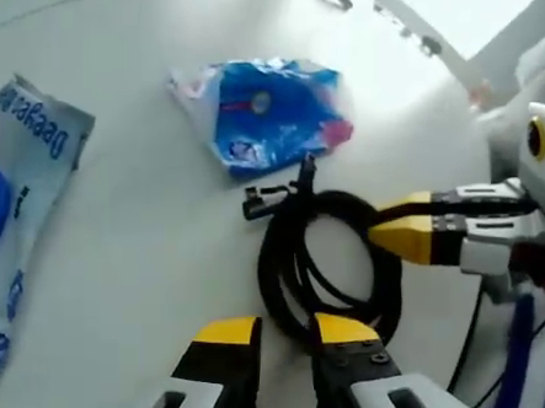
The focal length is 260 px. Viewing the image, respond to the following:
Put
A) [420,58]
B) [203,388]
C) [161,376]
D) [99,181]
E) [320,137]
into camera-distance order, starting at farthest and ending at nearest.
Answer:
1. [420,58]
2. [320,137]
3. [99,181]
4. [161,376]
5. [203,388]

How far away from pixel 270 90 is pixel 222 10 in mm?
201

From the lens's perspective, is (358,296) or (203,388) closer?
(203,388)

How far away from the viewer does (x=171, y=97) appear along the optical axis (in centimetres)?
16.7

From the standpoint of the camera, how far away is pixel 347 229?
7.12 inches

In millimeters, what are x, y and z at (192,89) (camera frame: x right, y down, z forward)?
(-60, -86, 176)

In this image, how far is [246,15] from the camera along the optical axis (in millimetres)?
279

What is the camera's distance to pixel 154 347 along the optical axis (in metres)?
0.099

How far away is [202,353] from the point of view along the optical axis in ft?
0.281

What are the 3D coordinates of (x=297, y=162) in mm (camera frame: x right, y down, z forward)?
(18, -30, 188)

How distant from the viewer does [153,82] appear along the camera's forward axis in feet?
0.543

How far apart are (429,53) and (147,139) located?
4.658ft

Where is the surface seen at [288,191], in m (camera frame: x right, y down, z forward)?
(0.009, -0.007, 0.148)

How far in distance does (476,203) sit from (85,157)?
0.842 feet

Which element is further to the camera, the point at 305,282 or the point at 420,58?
the point at 420,58

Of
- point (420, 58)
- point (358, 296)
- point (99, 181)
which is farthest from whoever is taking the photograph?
point (420, 58)

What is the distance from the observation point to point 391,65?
448mm

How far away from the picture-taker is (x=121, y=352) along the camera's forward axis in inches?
3.56

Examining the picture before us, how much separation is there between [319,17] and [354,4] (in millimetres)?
517

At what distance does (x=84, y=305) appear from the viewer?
0.301 feet

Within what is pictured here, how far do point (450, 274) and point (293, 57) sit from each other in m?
0.296

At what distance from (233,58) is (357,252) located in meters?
0.202
